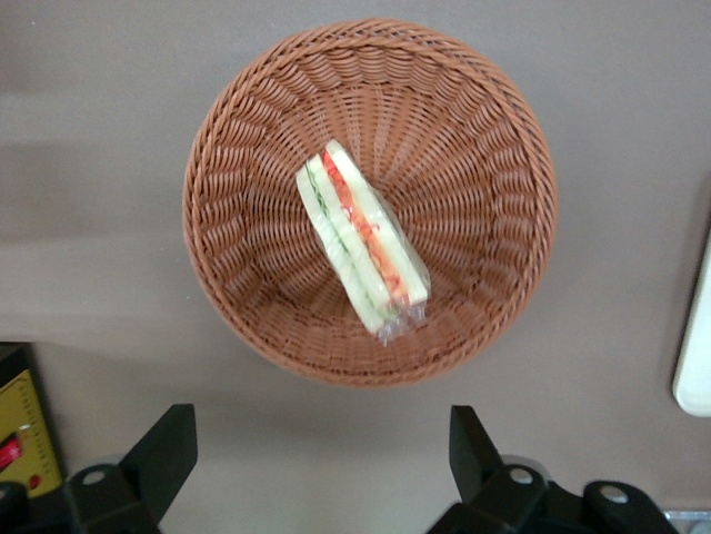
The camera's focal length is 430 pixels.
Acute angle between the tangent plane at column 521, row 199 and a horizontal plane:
65°
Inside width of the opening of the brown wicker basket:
273 millimeters
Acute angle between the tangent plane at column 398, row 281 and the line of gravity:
53°
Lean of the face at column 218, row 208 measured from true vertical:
28°
